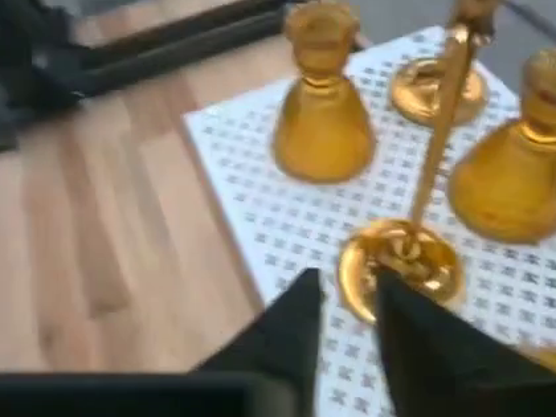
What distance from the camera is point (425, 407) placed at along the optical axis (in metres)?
0.07

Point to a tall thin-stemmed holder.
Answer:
[421,244]

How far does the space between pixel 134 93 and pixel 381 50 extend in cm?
32.2

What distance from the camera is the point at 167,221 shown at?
16.70 inches

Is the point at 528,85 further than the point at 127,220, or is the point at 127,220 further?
the point at 127,220

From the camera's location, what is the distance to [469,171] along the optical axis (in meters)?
0.24

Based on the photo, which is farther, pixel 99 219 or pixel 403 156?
pixel 99 219

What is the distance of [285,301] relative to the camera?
0.272 ft

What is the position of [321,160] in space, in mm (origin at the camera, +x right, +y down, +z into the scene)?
(26, -28, 256)

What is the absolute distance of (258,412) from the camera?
3.6 cm

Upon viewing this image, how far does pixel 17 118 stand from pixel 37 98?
0.03m

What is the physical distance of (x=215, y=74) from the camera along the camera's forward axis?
0.54 meters

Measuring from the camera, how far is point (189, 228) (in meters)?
0.42

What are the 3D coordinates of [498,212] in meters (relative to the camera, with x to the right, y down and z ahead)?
(0.118, 0.002, 0.223)

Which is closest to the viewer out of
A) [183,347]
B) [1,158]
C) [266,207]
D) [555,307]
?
[555,307]

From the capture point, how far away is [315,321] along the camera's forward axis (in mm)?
79

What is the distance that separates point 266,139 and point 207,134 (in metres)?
0.04

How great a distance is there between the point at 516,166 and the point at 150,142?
0.38 meters
